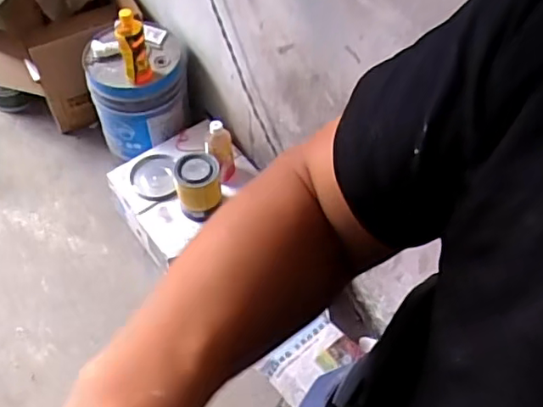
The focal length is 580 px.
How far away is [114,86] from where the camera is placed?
58.71 inches

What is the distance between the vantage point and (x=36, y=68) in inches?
63.33

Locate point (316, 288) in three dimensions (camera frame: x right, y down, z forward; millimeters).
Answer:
(28, 54, 371)

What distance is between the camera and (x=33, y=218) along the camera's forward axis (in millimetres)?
1627

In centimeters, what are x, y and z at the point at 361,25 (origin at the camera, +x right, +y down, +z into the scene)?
(14.4, -28.8, 95.3)

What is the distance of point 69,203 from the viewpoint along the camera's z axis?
1.64 meters

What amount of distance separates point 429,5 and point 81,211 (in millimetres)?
1162

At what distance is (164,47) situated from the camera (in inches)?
62.35

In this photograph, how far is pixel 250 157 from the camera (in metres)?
1.58

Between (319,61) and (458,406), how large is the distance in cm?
90.0

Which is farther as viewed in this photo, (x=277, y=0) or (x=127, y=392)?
(x=277, y=0)

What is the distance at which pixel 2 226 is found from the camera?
5.305ft

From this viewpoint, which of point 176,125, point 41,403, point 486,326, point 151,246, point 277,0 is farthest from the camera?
point 176,125

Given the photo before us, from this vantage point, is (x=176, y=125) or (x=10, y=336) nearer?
(x=10, y=336)

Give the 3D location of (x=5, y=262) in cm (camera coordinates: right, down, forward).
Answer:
(-71.6, 15.9, 153.5)

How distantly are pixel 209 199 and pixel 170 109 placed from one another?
322 mm

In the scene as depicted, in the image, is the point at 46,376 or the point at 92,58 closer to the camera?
the point at 46,376

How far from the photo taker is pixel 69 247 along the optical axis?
5.164 feet

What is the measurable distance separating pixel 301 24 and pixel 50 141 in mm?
974

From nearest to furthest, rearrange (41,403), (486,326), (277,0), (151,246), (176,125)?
(486,326)
(277,0)
(41,403)
(151,246)
(176,125)

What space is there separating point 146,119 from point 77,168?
268mm

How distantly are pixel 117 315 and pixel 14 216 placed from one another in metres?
0.45

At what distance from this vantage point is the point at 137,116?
1.54 metres
